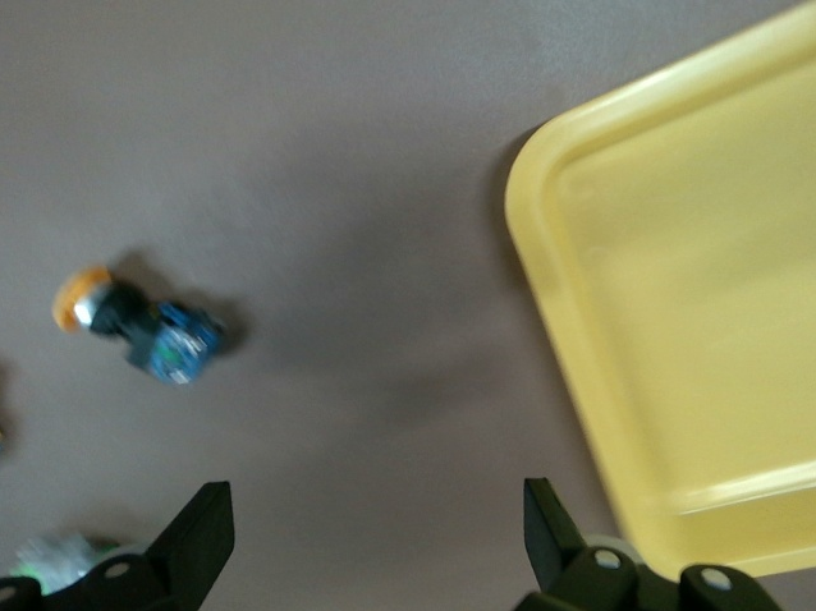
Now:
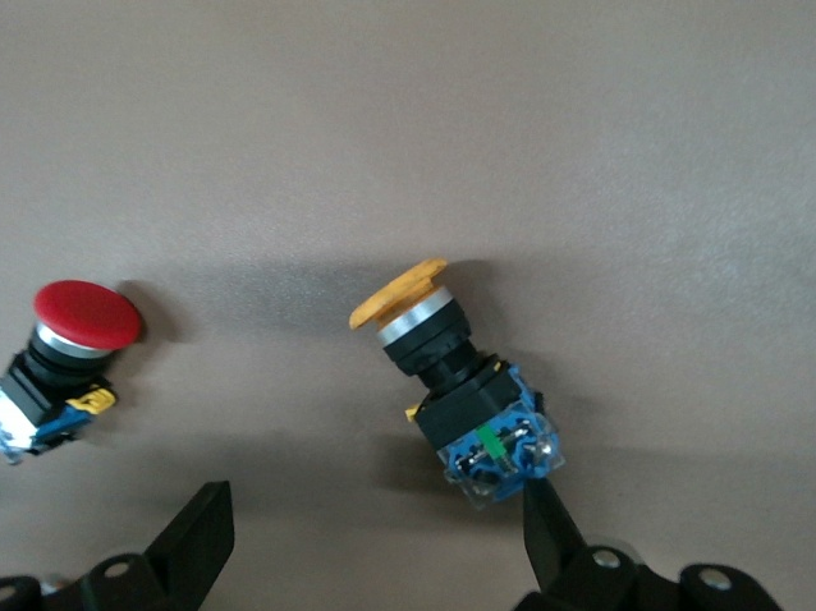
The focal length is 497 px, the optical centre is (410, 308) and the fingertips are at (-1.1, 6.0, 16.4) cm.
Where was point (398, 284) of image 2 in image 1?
[60, 296]
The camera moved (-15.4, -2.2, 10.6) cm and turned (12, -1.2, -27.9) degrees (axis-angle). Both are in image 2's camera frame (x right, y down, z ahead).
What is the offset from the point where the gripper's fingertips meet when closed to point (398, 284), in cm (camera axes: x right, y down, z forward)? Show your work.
Match in image 1: (60, 296)
Lens distortion: small
Corrected for the turn = (60, 296) rotated by (-12, 1.2, 27.9) degrees = (101, 240)
Disparity in x = 101 - 398 = -297 px
Pixels from centre = 101 - 410 = -309 px
Depth = (focal length × move right - pixels from centre × move ahead) / disparity = (497 × (-15.4) - (-309) × 10.6) / (-297) = (-7653.8 - (-3275.4)) / (-297) = -4378.4 / (-297) = 14.7 cm
Right of the camera = (x - centre x) × depth / focal length = (398 - 410) × 14.7 / 497 = -0.4 cm
Down from the camera = (y - centre y) × depth / focal length = (284 - 308) × 14.7 / 497 = -0.7 cm
Offset = (right, down, depth) - fingertips = (-0.4, -0.7, 14.7) - (-1.1, 6.0, 16.4) = (0.7, -6.7, -1.7) cm
Between the fingers? no
